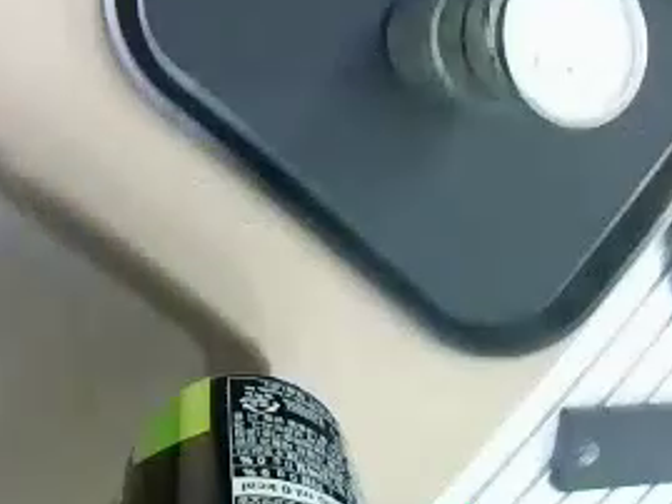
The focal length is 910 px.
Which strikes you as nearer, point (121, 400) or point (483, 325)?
point (121, 400)

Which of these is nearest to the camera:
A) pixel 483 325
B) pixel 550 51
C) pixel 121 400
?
pixel 550 51

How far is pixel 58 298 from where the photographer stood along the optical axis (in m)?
0.353

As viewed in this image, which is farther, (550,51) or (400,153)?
(400,153)

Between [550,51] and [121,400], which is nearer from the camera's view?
[550,51]

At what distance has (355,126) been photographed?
375mm

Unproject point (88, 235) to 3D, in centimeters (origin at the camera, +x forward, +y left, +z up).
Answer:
(35.2, 9.8, 0.8)

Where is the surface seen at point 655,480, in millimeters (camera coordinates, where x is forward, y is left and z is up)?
(646, -247, -163)

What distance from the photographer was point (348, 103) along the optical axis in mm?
372

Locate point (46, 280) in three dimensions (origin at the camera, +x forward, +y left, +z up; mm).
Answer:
(351, 115, -10)

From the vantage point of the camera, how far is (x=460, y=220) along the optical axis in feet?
1.304

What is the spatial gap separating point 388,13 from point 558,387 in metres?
0.333

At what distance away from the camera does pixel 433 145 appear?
38.7cm

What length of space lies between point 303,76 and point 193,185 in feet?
0.207

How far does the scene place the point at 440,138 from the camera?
0.387m

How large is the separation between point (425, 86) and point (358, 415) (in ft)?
0.497

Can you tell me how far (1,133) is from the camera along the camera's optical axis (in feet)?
1.107

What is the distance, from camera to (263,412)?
0.155 meters

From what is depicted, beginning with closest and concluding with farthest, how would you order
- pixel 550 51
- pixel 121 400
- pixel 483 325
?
pixel 550 51 → pixel 121 400 → pixel 483 325

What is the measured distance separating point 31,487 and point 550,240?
25.8 centimetres

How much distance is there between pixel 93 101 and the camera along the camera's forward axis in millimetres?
345

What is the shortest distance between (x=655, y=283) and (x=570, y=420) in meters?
0.114
